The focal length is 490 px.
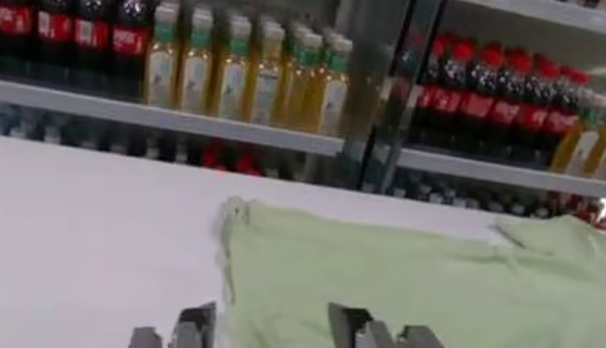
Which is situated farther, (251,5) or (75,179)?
(251,5)

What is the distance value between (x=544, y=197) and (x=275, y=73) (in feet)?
2.967

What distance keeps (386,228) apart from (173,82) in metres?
0.611

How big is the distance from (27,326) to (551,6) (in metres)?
1.127

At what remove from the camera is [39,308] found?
0.921 feet

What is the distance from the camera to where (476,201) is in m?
1.356

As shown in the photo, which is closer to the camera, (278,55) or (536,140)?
(278,55)

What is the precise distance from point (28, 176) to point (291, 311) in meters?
0.273

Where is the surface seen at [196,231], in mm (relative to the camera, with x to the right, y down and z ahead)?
(-92, 49, 414)

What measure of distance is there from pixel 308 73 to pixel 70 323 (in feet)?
2.690

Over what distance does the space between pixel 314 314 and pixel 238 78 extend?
0.712 meters

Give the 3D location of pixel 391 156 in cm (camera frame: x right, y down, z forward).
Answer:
(16.8, -3.2, 98.1)

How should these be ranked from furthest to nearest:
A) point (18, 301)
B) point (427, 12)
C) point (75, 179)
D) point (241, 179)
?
point (427, 12) > point (241, 179) > point (75, 179) > point (18, 301)

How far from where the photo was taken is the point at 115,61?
932 mm

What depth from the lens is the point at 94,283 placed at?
0.317m

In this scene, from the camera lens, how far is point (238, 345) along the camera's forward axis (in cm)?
29.8

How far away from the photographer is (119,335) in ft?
0.916

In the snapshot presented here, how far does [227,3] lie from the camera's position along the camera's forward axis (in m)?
1.173

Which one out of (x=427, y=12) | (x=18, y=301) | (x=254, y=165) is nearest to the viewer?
(x=18, y=301)

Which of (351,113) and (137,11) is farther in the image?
(351,113)

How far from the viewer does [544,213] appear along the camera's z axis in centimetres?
138.9

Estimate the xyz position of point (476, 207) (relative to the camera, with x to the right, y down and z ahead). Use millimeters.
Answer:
(443, 89, 1328)

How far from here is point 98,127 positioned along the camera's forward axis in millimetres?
1136
